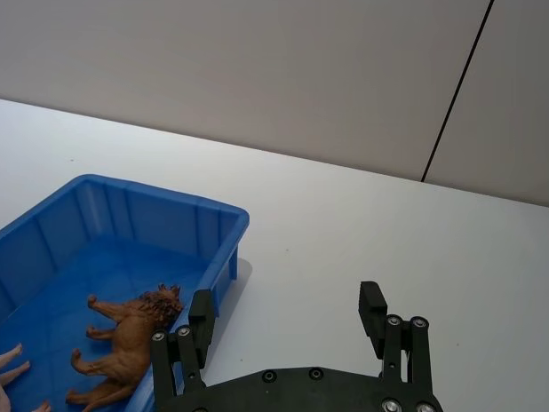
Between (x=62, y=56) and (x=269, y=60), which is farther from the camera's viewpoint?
(x=62, y=56)

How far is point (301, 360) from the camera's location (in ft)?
0.96

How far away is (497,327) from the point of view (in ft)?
1.10

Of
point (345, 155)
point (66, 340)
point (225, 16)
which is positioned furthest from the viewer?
point (345, 155)

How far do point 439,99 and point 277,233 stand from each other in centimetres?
29.2

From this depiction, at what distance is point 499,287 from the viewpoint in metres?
0.38

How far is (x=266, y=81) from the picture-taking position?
0.52m

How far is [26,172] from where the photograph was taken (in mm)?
465

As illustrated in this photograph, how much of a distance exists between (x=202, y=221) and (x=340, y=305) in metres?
0.16

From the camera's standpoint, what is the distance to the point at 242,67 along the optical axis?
0.51 meters

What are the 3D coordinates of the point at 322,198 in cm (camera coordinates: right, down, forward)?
(6.6, -1.0, 47.7)

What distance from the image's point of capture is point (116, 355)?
0.821ft

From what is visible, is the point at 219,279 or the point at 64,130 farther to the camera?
the point at 64,130

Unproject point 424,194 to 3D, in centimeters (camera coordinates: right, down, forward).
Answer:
(21.7, -1.6, 50.4)

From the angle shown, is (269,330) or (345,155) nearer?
(269,330)

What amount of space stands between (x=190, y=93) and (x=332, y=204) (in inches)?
11.34

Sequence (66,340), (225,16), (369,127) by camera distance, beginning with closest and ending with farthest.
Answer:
(66,340)
(225,16)
(369,127)

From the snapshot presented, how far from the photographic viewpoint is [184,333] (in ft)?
0.49

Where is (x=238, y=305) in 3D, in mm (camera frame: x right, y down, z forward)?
(-34, 93, 330)

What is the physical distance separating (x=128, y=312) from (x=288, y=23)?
0.40m

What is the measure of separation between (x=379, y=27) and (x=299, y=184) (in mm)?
228

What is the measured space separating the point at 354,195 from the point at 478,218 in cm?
17.0

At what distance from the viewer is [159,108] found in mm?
580
